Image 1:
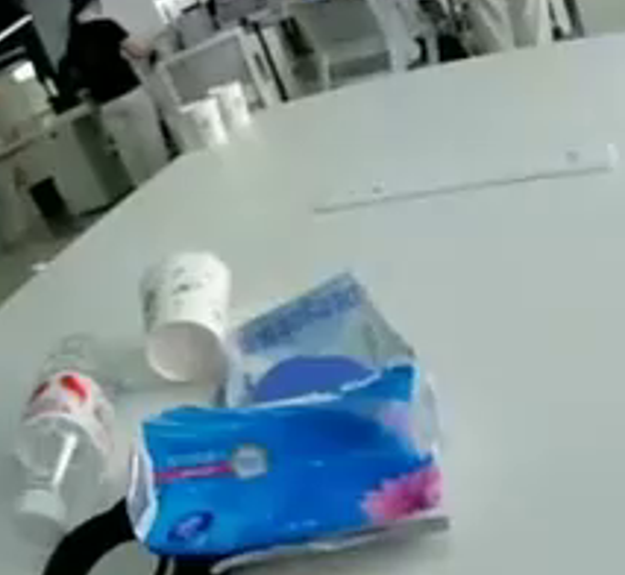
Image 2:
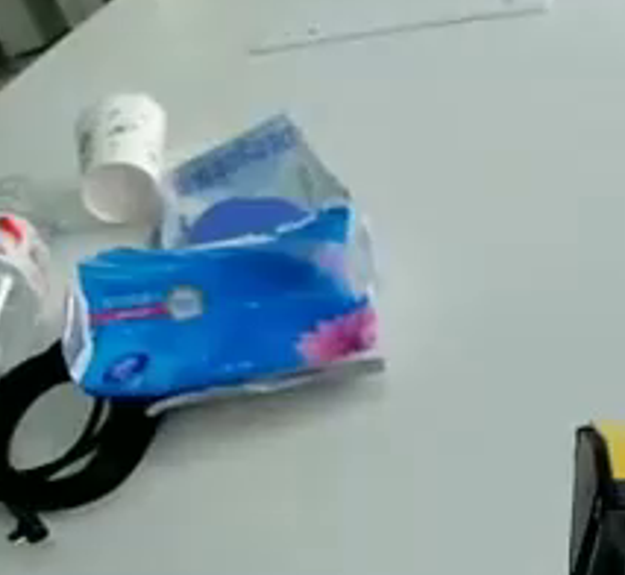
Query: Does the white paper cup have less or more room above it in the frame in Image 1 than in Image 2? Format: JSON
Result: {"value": "more"}
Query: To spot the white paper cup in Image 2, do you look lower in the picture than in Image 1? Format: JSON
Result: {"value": "no"}
